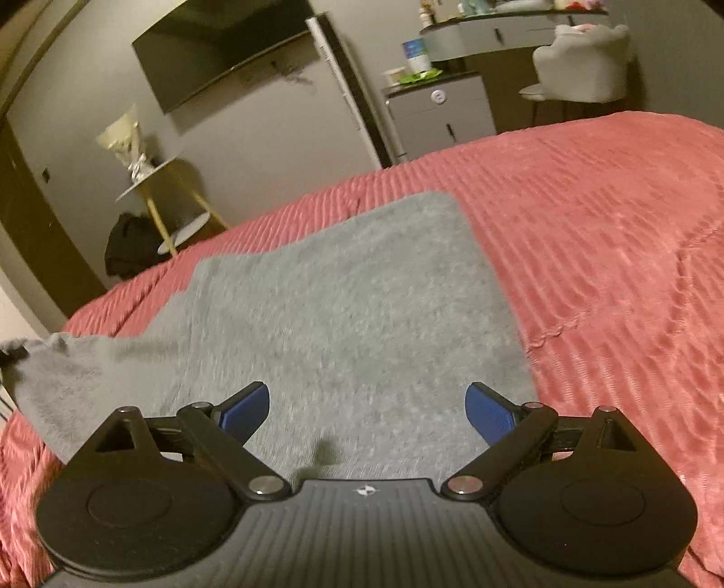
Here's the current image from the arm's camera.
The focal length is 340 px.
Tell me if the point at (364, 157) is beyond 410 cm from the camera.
no

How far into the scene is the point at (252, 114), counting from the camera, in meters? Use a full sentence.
In camera coordinates, the point at (252, 114) has a depth of 1.577 m.

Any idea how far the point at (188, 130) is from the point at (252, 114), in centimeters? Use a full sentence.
distance from the point at (188, 130) to the point at (252, 114) is roughly 41.7 cm

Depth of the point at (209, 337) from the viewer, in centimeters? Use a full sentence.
From the lens, the point at (209, 337) is about 31.6 cm away.

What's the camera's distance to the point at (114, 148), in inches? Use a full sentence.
The point at (114, 148) sits 52.3 in from the camera.

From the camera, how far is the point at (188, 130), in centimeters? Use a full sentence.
Along the camera's viewing axis, the point at (188, 130) is 158.7 cm out.

